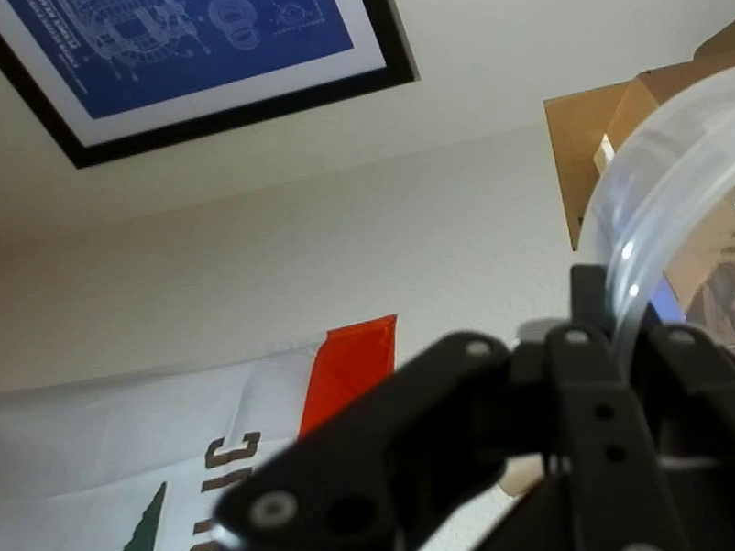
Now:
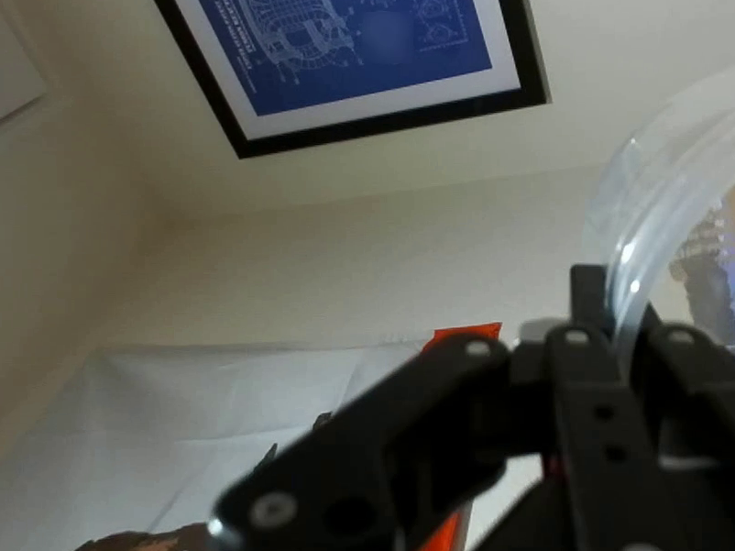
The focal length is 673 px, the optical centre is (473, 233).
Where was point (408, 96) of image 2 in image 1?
[265, 84]
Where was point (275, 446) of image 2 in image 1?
[165, 485]
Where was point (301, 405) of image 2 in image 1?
[188, 436]
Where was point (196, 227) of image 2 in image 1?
[36, 251]
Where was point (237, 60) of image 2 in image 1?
[60, 59]
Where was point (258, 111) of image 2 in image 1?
[93, 114]
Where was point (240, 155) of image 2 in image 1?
[78, 164]
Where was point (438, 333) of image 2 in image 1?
[331, 334]
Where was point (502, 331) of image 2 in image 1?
[398, 323]
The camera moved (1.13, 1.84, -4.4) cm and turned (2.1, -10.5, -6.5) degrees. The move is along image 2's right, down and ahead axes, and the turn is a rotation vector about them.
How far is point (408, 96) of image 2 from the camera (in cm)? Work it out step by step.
Same point in image 1: (265, 84)
Lens distortion: small
With the camera's turn undone = (265, 84) rotated by (-2.1, 10.5, 6.5) degrees = (411, 100)
Shift in y = 100 - 96 = 4 px, too small to triangulate
Depth ≈ 143.9 cm
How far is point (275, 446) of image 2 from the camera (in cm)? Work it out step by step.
Same point in image 1: (165, 485)
Lens distortion: small
With the camera's turn undone = (165, 485) rotated by (-2.1, 10.5, 6.5) degrees = (275, 468)
Shift in y = 468 - 446 = 22 px
Pixels from centre = 468 - 233 = 235 px
Depth = (focal length × move down - pixels from centre × move ahead) / shift = (673 × 1.84 - 235 × (-4.4)) / 22 = (1238.32 - (-1034)) / 22 = 2272.32 / 22 = 103.3 cm
